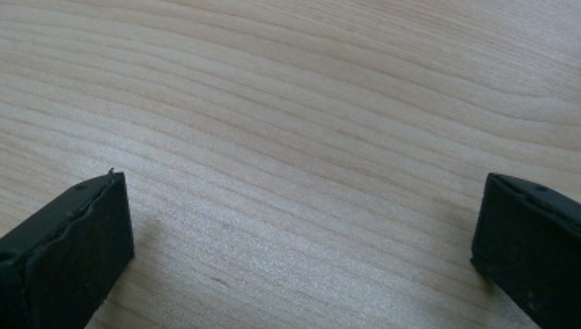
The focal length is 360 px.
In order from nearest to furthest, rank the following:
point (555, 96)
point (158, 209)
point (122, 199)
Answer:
1. point (122, 199)
2. point (158, 209)
3. point (555, 96)

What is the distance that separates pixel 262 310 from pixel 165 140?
0.195 feet

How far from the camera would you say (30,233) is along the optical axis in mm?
56

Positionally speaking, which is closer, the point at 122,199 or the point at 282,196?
the point at 122,199

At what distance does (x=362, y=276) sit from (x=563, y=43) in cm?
11.7

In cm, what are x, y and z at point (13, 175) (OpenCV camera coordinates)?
(-8.6, 0.3, 10.4)

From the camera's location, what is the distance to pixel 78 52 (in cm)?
12.6

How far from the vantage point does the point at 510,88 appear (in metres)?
0.125

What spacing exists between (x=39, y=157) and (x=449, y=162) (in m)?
0.129

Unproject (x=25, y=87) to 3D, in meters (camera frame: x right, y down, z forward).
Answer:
(-0.093, -0.027, 0.119)

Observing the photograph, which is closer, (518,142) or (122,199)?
(122,199)

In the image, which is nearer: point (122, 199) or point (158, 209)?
point (122, 199)

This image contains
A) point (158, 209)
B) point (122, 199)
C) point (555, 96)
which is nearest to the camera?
point (122, 199)

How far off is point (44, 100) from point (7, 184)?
3.1 cm

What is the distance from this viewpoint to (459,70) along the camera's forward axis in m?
0.128

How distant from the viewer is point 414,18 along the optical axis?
13.9 cm

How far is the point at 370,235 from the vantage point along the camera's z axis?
0.332 feet

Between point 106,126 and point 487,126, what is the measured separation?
12.5 cm

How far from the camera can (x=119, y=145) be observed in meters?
0.110

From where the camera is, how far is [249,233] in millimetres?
100

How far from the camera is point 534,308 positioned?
2.80 inches

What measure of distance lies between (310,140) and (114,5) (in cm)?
9.8

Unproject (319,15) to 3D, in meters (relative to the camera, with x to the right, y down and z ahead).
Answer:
(0.011, -0.058, 0.138)
